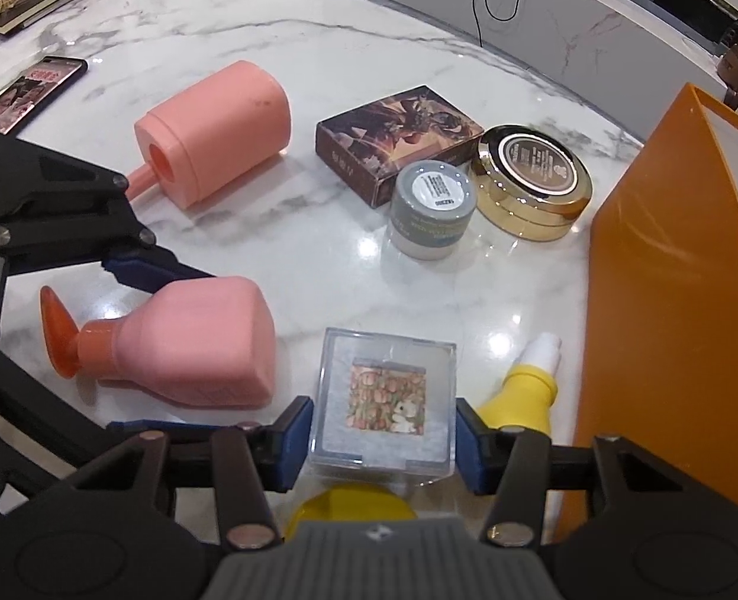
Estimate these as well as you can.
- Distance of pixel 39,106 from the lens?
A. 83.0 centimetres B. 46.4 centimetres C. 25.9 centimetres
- C.
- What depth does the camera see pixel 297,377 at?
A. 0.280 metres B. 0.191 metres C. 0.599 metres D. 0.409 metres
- B.
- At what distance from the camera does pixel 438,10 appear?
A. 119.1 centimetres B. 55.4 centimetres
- A.
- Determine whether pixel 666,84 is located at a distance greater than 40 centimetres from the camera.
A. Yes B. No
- A.
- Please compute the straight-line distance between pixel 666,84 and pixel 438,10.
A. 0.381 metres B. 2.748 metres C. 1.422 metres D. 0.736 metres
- D.
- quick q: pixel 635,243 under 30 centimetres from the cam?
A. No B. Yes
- B.
